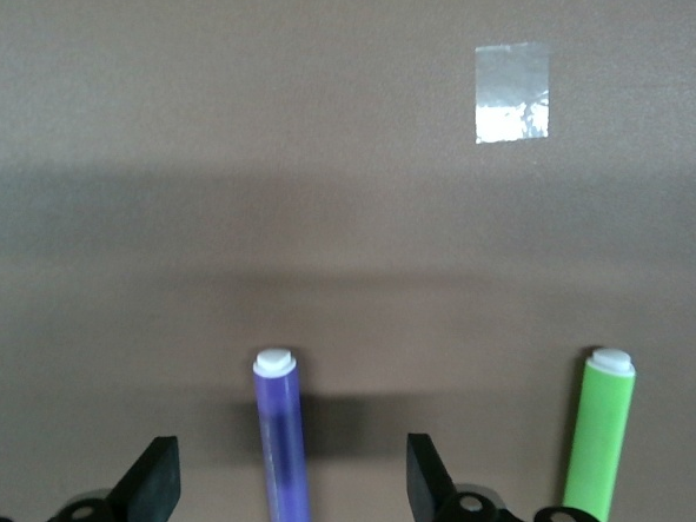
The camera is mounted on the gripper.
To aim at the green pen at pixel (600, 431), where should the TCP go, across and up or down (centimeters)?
I'd say 11.3 cm right and 0.5 cm up.

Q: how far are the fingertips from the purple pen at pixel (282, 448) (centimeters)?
Something like 0.7 cm.

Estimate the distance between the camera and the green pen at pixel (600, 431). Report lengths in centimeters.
Roughly 16.8 cm.

